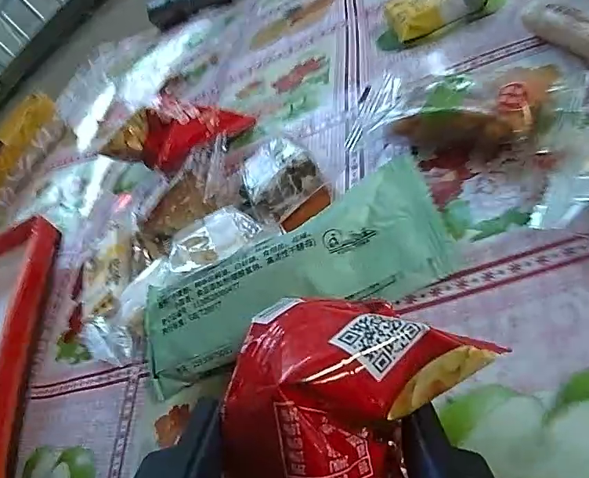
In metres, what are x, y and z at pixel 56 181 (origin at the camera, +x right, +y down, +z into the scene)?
(-0.228, -0.059, 0.422)

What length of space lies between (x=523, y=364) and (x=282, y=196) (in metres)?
0.13

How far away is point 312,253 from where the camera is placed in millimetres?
169

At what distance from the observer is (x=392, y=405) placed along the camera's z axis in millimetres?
91

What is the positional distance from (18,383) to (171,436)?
0.454 ft

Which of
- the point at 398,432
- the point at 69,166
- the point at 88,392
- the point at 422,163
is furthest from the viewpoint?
the point at 69,166

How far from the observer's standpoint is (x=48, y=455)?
0.22 meters

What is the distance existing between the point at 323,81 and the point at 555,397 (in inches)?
8.92

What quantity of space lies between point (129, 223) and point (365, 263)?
0.650 ft

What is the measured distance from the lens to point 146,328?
19.4 centimetres

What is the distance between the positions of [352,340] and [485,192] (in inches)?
3.68

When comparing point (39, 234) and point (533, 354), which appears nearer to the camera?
point (533, 354)

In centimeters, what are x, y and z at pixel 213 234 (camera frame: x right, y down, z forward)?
(-3.3, -0.2, 19.7)

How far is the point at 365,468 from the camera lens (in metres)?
0.09

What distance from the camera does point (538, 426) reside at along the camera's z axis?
10.6cm

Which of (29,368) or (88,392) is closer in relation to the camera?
(88,392)

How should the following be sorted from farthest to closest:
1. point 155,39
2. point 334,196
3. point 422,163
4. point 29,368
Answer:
point 155,39 → point 29,368 → point 334,196 → point 422,163

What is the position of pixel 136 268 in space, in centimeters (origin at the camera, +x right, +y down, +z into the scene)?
(-8.4, 1.5, 24.6)

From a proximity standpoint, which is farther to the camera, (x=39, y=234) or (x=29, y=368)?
(x=39, y=234)

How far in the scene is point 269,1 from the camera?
18.25 inches

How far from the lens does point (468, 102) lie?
167 millimetres

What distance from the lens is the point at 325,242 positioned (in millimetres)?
169

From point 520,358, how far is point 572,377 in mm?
17
